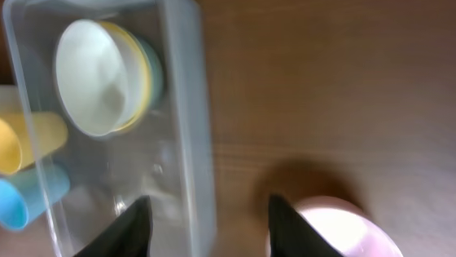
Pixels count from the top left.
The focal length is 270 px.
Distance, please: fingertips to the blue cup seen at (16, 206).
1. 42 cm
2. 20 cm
1
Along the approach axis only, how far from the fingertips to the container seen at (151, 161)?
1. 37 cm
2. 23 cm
2
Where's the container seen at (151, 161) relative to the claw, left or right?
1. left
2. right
1
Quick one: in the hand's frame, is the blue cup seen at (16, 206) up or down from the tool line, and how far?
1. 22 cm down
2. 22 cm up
1
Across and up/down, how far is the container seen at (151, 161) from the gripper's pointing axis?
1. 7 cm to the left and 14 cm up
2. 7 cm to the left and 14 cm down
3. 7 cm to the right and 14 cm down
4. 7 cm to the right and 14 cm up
2
